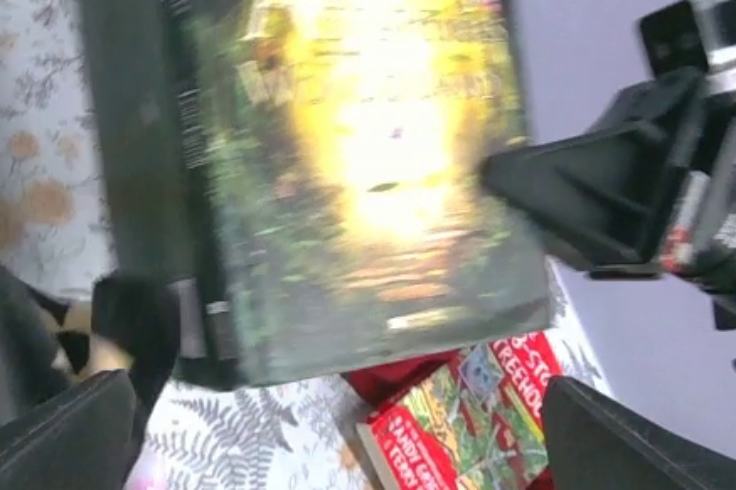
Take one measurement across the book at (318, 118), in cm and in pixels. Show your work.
Actual size: about 19.3 cm
Endpoints: (100, 145), (521, 94)
Apparent size = sqrt((521 - 100)^2 + (145 - 94)^2) = 424 px
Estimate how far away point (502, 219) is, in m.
0.32
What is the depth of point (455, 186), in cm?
30.7
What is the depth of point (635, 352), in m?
0.81
